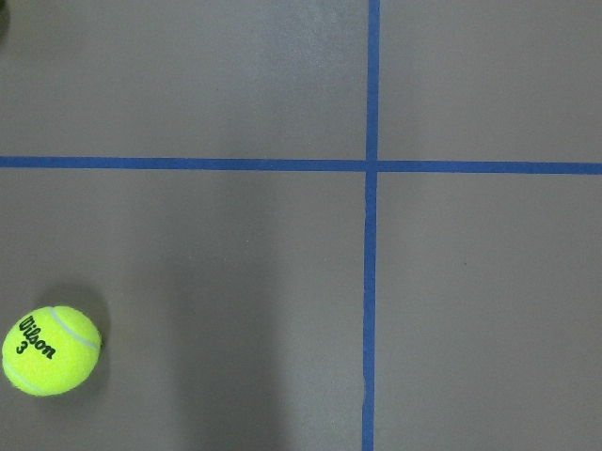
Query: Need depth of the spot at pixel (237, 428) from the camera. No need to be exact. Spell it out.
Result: Thirty-eight centimetres.
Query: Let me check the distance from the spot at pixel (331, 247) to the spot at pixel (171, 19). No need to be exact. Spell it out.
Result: Twenty-five centimetres.
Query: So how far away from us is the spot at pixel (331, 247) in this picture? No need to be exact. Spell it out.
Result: Thirty-eight centimetres.
